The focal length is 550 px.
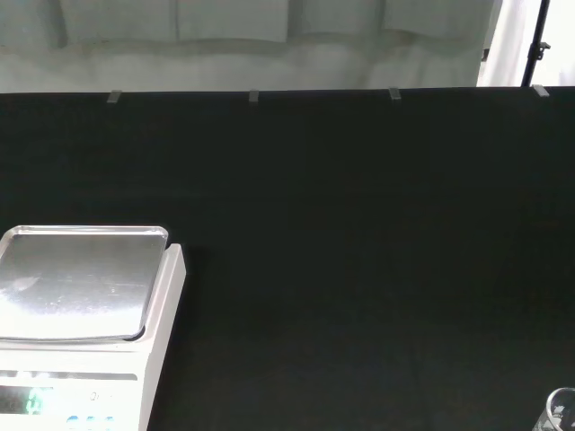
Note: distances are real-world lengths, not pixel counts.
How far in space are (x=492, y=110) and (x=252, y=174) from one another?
0.467 meters

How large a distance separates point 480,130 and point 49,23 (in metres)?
0.906

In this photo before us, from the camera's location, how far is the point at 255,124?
0.956m

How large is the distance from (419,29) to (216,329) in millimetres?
900

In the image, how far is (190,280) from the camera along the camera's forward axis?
675 millimetres

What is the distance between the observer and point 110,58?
1226mm

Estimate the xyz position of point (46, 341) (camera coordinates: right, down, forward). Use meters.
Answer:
(-0.236, 0.122, 0.537)

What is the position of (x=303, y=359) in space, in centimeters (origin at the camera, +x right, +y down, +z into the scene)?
(1.4, 15.4, 59.0)

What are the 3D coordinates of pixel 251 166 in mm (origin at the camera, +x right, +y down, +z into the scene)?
(-61, -78, 858)

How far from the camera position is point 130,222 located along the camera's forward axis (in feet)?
2.482

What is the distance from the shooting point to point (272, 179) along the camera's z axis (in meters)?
0.835

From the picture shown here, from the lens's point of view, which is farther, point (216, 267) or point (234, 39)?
point (234, 39)

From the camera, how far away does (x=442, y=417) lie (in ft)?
1.779

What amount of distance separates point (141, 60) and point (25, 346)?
842 millimetres

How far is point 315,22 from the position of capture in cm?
120.2

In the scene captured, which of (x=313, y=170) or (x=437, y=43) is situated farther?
(x=437, y=43)

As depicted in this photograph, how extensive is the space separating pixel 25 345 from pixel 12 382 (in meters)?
0.036

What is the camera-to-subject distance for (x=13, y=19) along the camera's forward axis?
1.165 m

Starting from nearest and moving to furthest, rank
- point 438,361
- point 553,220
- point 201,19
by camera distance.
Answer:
point 438,361
point 553,220
point 201,19

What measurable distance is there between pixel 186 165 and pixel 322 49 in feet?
1.761

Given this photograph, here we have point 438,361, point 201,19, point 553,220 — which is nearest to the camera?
point 438,361

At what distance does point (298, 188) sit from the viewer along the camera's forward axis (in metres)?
0.818

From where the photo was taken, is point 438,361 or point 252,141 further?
point 252,141
